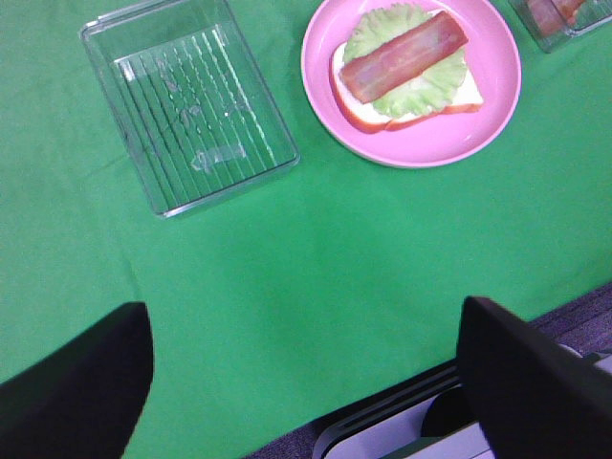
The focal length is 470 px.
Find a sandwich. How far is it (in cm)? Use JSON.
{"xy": [400, 74], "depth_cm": 44.9}
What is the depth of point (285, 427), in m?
0.41
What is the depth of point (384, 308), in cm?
43.1
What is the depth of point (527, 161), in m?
0.47
